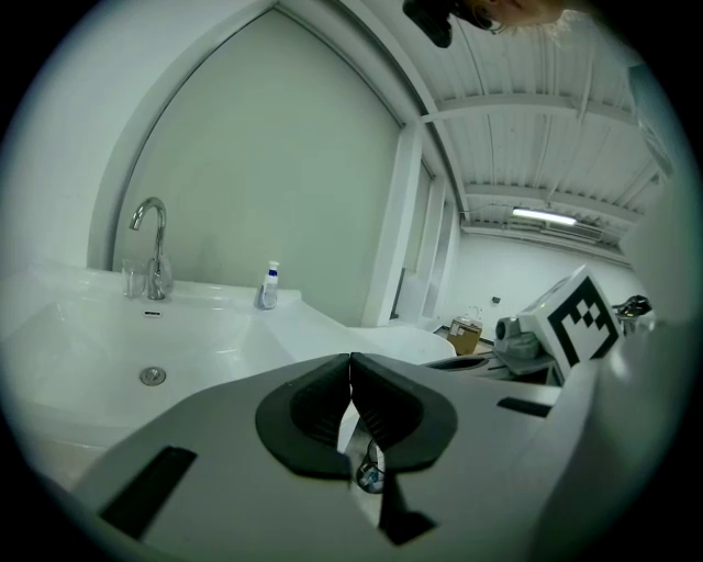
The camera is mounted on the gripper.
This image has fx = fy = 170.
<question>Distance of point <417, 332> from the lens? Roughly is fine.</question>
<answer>60 in</answer>
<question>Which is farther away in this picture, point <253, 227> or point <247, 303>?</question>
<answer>point <253, 227></answer>
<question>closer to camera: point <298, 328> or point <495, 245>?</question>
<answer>point <298, 328></answer>
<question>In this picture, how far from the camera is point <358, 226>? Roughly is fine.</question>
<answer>45 in</answer>
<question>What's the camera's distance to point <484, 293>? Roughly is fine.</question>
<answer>127 in</answer>
